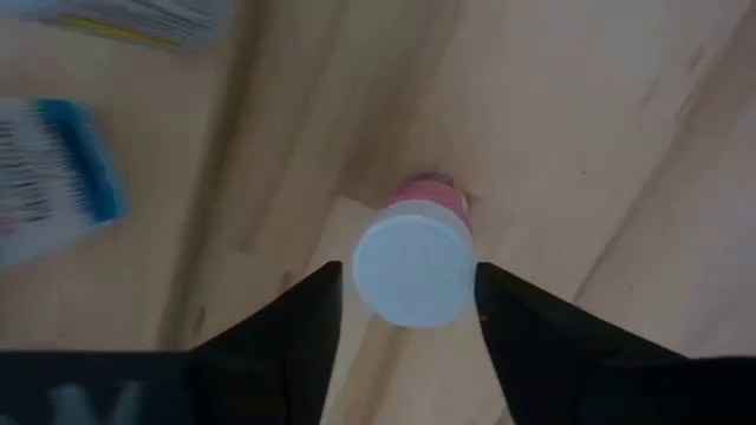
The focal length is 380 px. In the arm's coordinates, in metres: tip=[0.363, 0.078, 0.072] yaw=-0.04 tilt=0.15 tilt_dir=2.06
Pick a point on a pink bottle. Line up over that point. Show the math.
Pink bottle: pixel (416, 262)
Going straight down, the gripper lands at: (416, 283)
Error right in the image ≈ 0.000 m
Error up in the image ≈ 0.008 m
Image right, in the arm's axes = (cos(yaw), sin(yaw)) = (cos(-0.04), sin(-0.04)) = (0.999, -0.040)
Image up, in the arm's axes = (-sin(yaw), cos(yaw)) = (0.040, 0.999)
Move = error right * image right + error up * image up = 0.000 * (0.999, -0.040) + 0.008 * (0.040, 0.999) = (0.000, 0.008) m
New position = tip + move = (0.363, 0.078) + (0.000, 0.008) = (0.363, 0.086) m
Distance to move = sqrt(0.000^2 + 0.008^2) = 0.008 m
Lined up already (within 0.02 m)? 0.008 < 0.02, so yes
